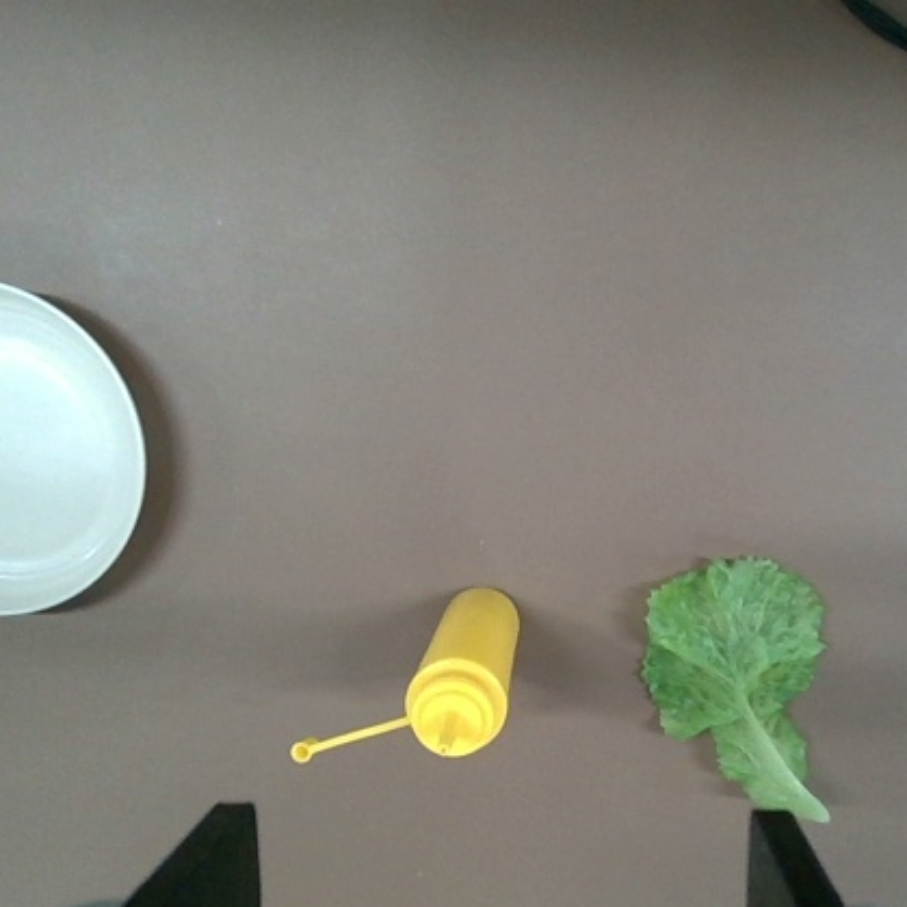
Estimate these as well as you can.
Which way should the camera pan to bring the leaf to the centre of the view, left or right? right
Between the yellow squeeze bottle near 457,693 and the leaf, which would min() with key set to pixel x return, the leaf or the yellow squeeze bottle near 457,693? the yellow squeeze bottle
